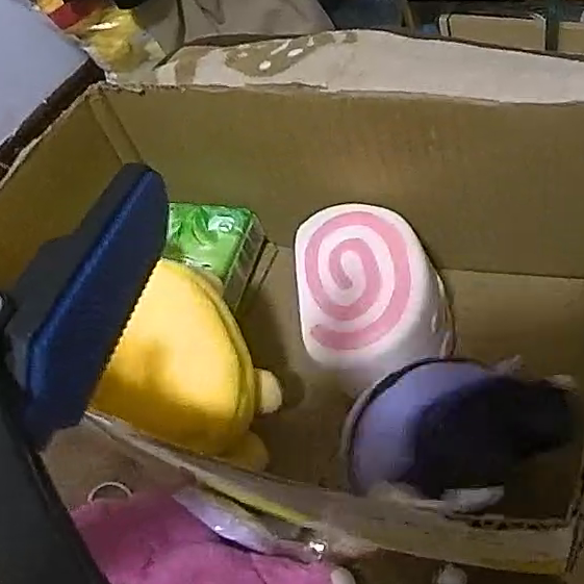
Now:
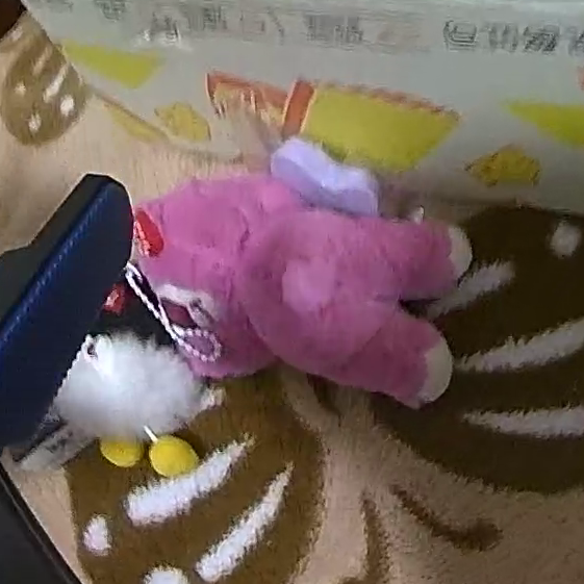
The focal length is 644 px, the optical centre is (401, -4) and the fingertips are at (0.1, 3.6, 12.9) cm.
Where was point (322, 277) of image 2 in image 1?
out of view
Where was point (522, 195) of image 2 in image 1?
[404, 551]
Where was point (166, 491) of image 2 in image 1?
out of view
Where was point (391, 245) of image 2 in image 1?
out of view
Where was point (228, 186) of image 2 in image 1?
[138, 513]
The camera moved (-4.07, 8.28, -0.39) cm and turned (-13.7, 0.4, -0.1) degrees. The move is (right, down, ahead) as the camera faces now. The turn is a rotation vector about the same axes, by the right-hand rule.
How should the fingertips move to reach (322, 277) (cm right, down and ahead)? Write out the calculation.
In image 1: out of view, so can't triangulate
Depth ≈ 17.4 cm
Right of the camera ≈ -2.3 cm
Down from the camera ≈ 8.2 cm
Offset = (right, down, depth) − fingertips = (-2.3, 8.2, 17.4) − (0.1, 3.6, 12.9) = (-2.4, 4.6, 4.5) cm
If I closed now, would that point be between the fingertips? no
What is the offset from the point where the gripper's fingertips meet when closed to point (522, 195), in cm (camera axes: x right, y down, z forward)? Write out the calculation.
In image 1: (404, 551)
Lens distortion: too large to triangulate
Depth ≈ 20.8 cm
Right of the camera ≈ 4.1 cm
Down from the camera ≈ 6.7 cm
Offset = (right, down, depth) − fingertips = (4.1, 6.7, 20.8) − (0.1, 3.6, 12.9) = (4.0, 3.1, 7.9) cm
If I closed now, would that point be between the fingertips? no
